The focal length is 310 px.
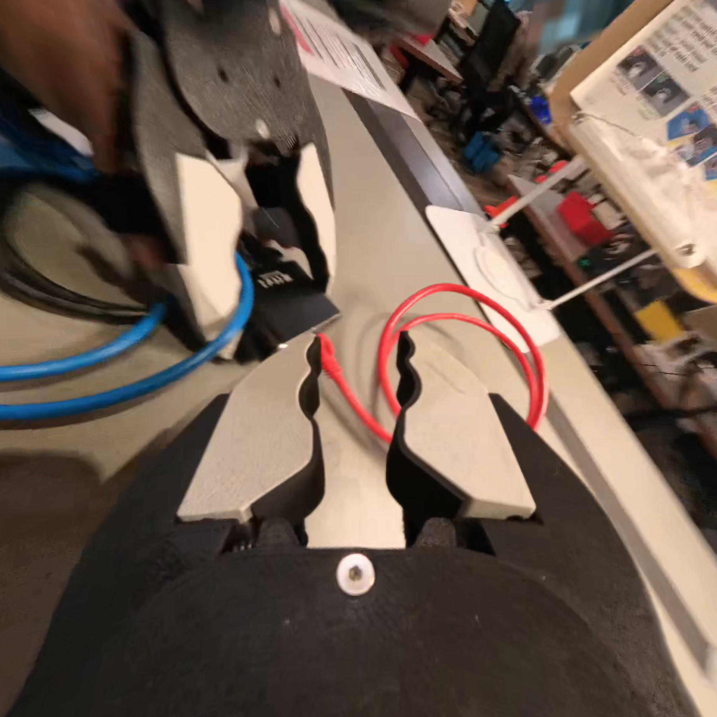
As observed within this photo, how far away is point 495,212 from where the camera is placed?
3.157 metres

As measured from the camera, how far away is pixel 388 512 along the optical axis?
0.192m

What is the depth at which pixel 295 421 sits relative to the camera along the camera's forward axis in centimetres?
8.4

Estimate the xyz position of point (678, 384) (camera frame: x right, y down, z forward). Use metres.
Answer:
(1.377, 0.113, 1.332)

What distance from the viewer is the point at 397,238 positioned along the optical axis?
0.344m

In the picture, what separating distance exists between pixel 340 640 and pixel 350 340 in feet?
0.667

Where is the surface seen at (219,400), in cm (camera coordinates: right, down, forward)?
(-4.0, 1.2, 9.1)

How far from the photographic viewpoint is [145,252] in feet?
0.473

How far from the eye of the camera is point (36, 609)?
0.354ft

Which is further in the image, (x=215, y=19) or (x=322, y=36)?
(x=322, y=36)

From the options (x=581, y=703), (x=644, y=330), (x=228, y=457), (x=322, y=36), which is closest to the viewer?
(x=581, y=703)

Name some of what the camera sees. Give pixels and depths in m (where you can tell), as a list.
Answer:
- switch (292,307): 0.194 m
- paper sheet (340,52): 0.514 m
- red plug (328,358)
- poster (656,105): 0.324 m

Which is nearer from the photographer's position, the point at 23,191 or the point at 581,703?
the point at 581,703

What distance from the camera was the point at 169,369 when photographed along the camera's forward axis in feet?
0.475

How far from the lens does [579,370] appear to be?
442 millimetres

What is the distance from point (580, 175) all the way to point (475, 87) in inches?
103.07

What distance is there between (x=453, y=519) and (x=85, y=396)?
14.6 centimetres

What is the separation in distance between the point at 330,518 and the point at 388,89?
0.682 metres
